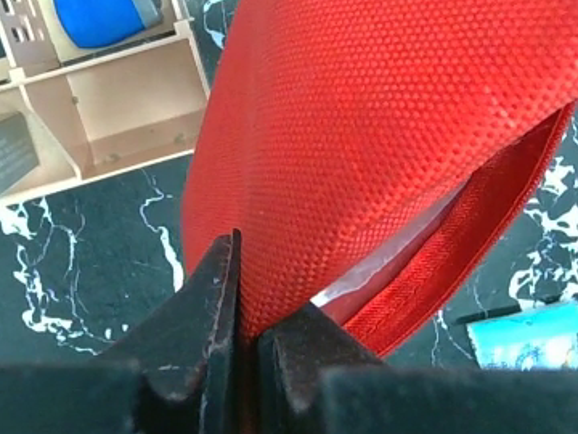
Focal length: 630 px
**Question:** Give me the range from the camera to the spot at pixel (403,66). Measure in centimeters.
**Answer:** 8.6

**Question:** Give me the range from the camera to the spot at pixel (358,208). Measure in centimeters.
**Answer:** 8.7

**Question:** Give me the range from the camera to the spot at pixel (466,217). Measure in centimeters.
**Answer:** 14.7

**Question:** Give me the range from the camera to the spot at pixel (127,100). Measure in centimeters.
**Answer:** 37.4

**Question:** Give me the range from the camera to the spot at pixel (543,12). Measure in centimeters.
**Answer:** 7.7

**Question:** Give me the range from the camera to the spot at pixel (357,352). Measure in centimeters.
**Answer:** 8.2

